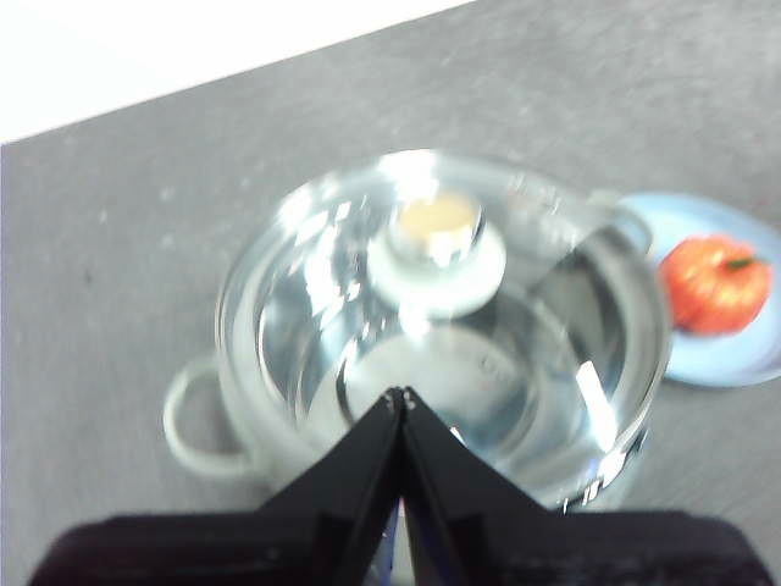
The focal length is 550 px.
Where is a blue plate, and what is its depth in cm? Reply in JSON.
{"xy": [738, 359], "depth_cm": 42.5}
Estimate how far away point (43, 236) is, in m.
0.556
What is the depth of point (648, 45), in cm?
75.3
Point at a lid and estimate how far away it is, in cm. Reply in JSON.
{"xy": [461, 280], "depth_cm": 26.5}
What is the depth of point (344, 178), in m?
0.369
